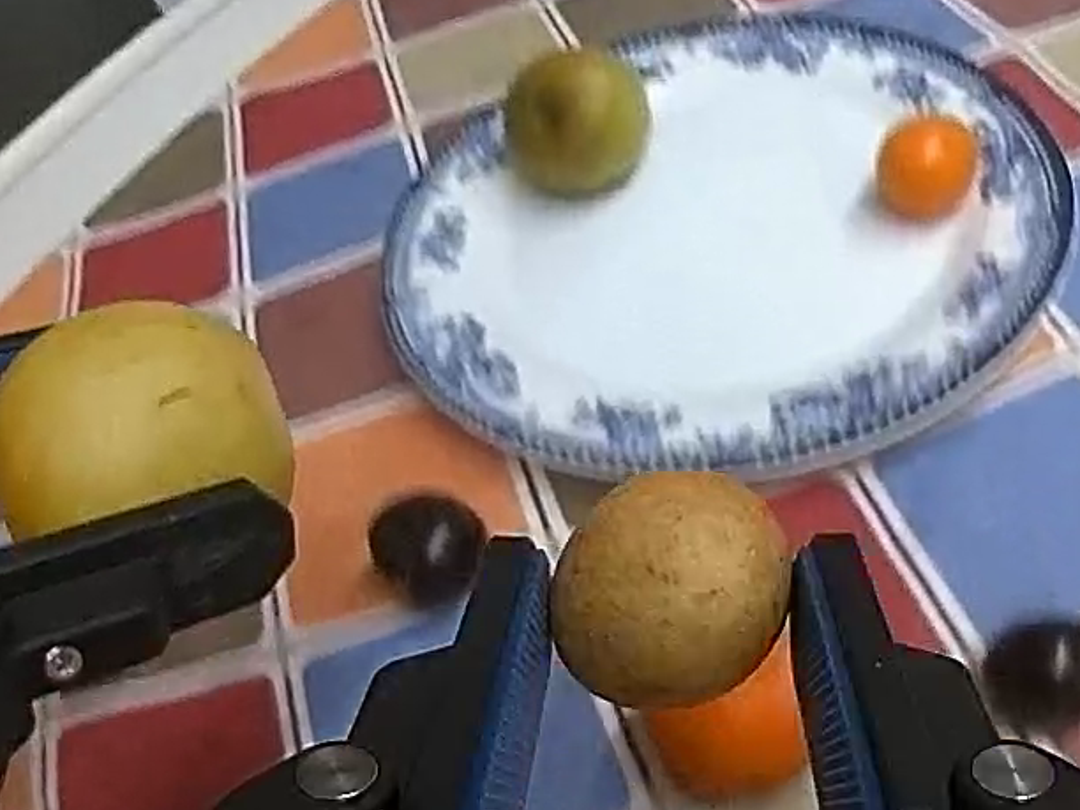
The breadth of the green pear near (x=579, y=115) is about 4.8 cm.
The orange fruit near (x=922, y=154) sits 32.2 cm from the camera.
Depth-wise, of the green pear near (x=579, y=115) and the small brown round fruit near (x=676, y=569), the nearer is the small brown round fruit.
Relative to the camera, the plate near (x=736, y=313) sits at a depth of 31.7 cm.
